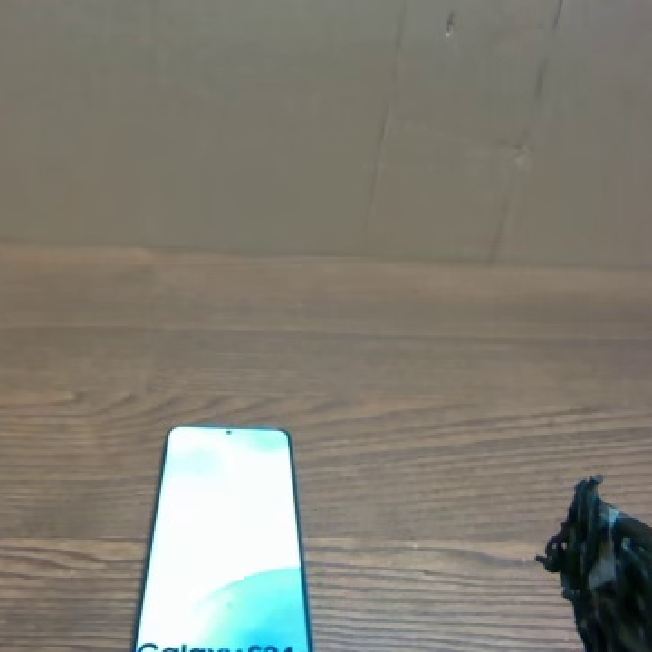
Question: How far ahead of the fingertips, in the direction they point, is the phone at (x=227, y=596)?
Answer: 11.1 cm

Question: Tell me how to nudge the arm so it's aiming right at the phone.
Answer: 0.8 cm left, 15.1 cm down

